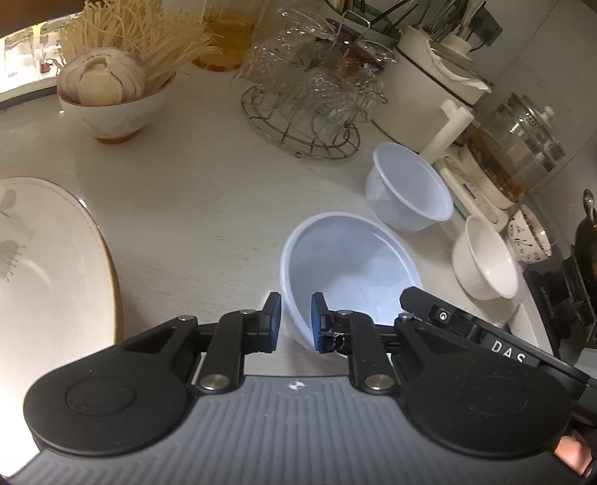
Depth of the pale blue bowl @ column 346, row 261 from the viewer? around 23.0 cm
For this image, determine the depth of the white bowl @ column 485, row 257. around 32.9 cm
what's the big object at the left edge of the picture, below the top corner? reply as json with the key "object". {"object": "plate"}
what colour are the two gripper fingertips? the gripper fingertips are blue.
I'm trying to figure out how much farther back the point at column 533, row 294 is than the point at column 259, row 118. Any idea? around 7.3 cm
Find the distance between the point at column 533, row 294 and the white bowl @ column 485, row 257. around 20.7 cm
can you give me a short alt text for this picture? a robot gripper reaches toward a bowl on a cluttered white kitchen counter.
